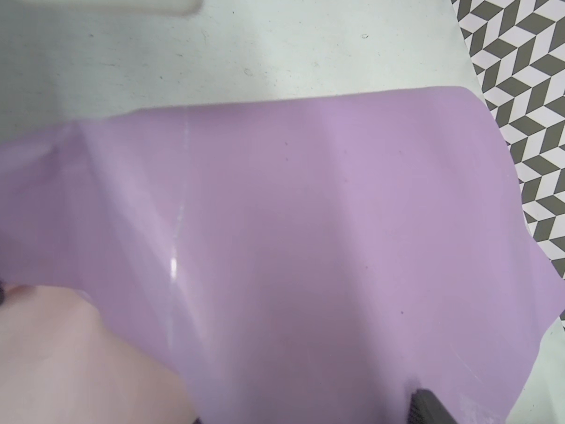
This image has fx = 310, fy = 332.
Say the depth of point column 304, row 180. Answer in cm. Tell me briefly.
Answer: Roughly 9.0 centimetres.
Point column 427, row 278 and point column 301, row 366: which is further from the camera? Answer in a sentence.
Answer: That's point column 427, row 278.
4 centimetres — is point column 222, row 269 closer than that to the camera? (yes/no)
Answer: No.
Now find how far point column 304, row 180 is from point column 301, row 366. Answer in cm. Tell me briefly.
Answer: roughly 4.6 centimetres
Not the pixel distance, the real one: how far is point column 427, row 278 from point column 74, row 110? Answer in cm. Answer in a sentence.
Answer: They're about 15.8 centimetres apart.
